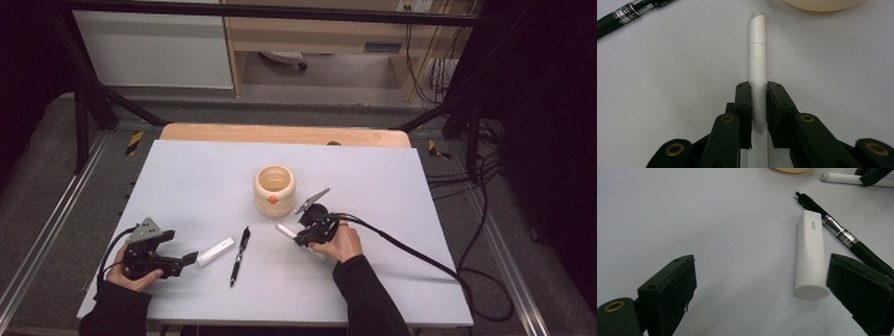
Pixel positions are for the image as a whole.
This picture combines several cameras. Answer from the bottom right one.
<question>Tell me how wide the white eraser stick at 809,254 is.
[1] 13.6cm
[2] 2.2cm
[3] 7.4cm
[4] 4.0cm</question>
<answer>2</answer>
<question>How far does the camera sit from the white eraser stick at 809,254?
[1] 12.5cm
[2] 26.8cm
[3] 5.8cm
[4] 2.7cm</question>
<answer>1</answer>
